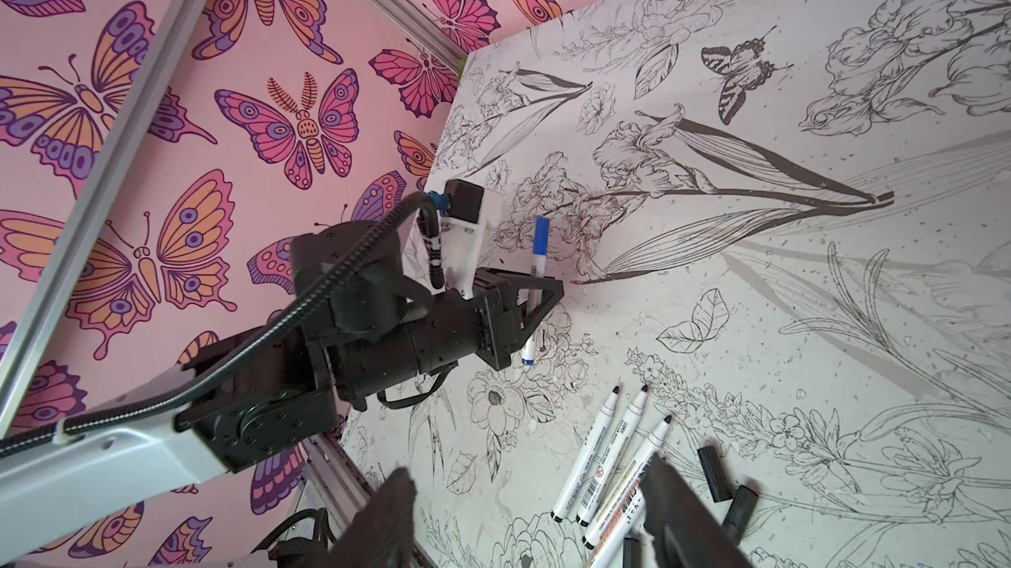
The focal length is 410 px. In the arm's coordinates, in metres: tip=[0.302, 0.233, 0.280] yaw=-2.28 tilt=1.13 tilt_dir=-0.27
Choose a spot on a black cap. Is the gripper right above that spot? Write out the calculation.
Black cap: pixel (710, 456)
Going straight down, the gripper lands at: (792, 486)
Gap right in the picture ≈ -0.047 m
Gap up in the picture ≈ 0.019 m
Picture right, in the arm's axes = (cos(yaw), sin(yaw)) = (cos(-2.28), sin(-2.28)) = (-0.651, -0.759)
Picture up, in the arm's axes = (-sin(yaw), cos(yaw)) = (0.759, -0.651)
Move = gap right · picture right + gap up · picture up = -0.047 · (-0.651, -0.759) + 0.019 · (0.759, -0.651) = (0.045, 0.023) m
New position = tip + move = (0.302, 0.233) + (0.045, 0.023) = (0.347, 0.256) m
Length of the move = √(0.045² + 0.023²) = 0.051 m
Lined up (within 0.02 m)? 0.051 ≥ 0.02, so no
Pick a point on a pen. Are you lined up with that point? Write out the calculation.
Pen: pixel (565, 499)
Going straight down, the gripper lands at: (792, 486)
Gap right in the picture ≈ -0.184 m
Gap up in the picture ≈ -0.007 m
Picture right, in the arm's axes = (cos(yaw), sin(yaw)) = (cos(-2.28), sin(-2.28)) = (-0.651, -0.759)
Picture up, in the arm's axes = (-sin(yaw), cos(yaw)) = (0.759, -0.651)
Move = gap right · picture right + gap up · picture up = -0.184 · (-0.651, -0.759) + (-0.007) · (0.759, -0.651) = (0.114, 0.144) m
New position = tip + move = (0.302, 0.233) + (0.114, 0.144) = (0.416, 0.377) m
Length of the move = √(0.114² + 0.144²) = 0.184 m
Lined up (within 0.02 m)? 0.184 ≥ 0.02, so no
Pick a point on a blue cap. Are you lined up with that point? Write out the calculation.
Blue cap: pixel (541, 221)
Going straight down, the gripper lands at: (792, 486)
Gap right in the picture ≈ -0.151 m
Gap up in the picture ≈ 0.230 m
Picture right, in the arm's axes = (cos(yaw), sin(yaw)) = (cos(-2.28), sin(-2.28)) = (-0.651, -0.759)
Picture up, in the arm's axes = (-sin(yaw), cos(yaw)) = (0.759, -0.651)
Move = gap right · picture right + gap up · picture up = -0.151 · (-0.651, -0.759) + 0.230 · (0.759, -0.651) = (0.273, -0.035) m
New position = tip + move = (0.302, 0.233) + (0.273, -0.035) = (0.575, 0.198) m
Length of the move = √(0.273² + (-0.035)²) = 0.275 m
Lined up (within 0.02 m)? 0.275 ≥ 0.02, so no
